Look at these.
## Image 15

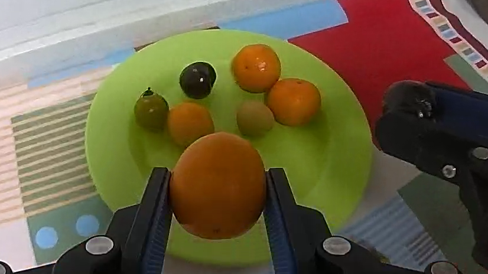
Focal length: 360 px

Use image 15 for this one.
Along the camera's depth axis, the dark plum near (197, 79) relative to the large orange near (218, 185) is farther.
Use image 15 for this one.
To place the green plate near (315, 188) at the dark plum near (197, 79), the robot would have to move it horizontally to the left in the image.
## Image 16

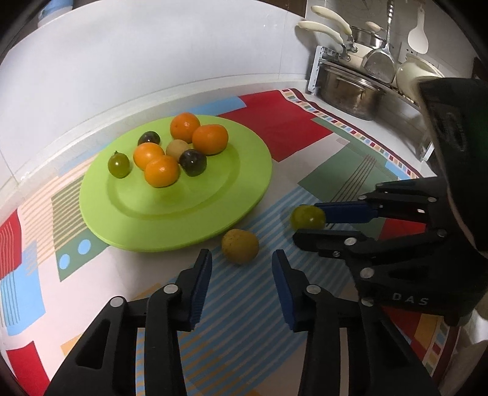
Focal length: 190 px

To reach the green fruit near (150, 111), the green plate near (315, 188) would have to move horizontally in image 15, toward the left.
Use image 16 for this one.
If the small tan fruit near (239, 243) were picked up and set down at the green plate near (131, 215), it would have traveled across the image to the left.
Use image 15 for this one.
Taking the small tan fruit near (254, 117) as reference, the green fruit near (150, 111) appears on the left side in the photo.
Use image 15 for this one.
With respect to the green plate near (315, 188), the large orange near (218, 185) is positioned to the left in the frame.
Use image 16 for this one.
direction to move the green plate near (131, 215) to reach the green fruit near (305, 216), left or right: right
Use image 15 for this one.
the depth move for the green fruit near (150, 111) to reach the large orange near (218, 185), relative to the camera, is closer
